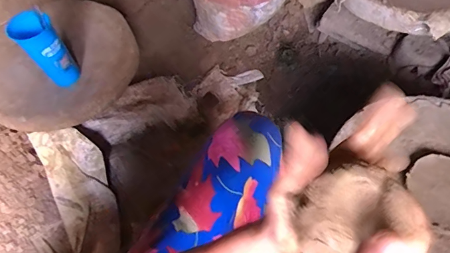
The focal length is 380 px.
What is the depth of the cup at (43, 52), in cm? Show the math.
Edge pixels: (14, 15), (78, 79)
Actual span ≈ 18.5 cm
Span in pixels = √((78 - 14)² + (79 - 15)²) = 91 px
Distance from the camera = focal length × actual span / span in pixels = 380 × 18.5 / 91 = 77.3 cm
